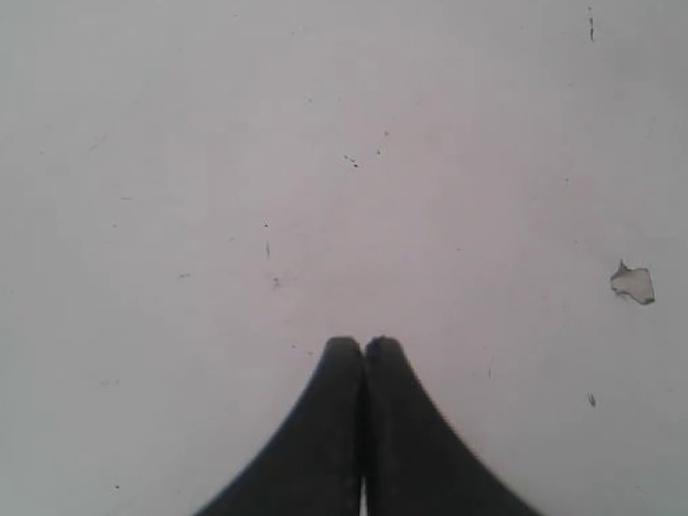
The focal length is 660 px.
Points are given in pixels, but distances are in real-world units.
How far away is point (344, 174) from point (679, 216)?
0.177 metres

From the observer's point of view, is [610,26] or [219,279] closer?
[219,279]

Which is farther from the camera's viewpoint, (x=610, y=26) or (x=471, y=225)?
(x=610, y=26)

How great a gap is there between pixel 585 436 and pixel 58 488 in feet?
0.603

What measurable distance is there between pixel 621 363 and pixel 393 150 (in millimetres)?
143

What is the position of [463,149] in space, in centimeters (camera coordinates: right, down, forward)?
(6.2, -5.7, 34.1)

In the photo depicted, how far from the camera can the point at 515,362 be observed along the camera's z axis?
0.882 ft

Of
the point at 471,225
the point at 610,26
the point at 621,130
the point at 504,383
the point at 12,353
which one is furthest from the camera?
the point at 610,26

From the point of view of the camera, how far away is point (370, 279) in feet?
0.918

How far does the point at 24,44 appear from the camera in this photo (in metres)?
0.327

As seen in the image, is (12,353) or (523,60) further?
(523,60)

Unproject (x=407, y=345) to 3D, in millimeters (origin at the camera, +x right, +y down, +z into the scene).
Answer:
(25, 34, 264)

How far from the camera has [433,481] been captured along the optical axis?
0.075 meters

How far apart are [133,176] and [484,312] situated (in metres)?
0.163

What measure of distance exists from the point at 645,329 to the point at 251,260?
174mm

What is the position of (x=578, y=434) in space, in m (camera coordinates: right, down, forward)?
(0.089, 0.066, 0.255)

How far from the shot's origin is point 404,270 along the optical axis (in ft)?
0.939

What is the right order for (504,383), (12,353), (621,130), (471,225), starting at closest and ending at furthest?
1. (12,353)
2. (504,383)
3. (471,225)
4. (621,130)

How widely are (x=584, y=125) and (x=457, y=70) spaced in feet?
0.259

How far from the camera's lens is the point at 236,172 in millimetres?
302

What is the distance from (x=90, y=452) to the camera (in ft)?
0.722

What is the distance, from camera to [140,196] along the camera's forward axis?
0.283m

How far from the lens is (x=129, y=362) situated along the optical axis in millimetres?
239
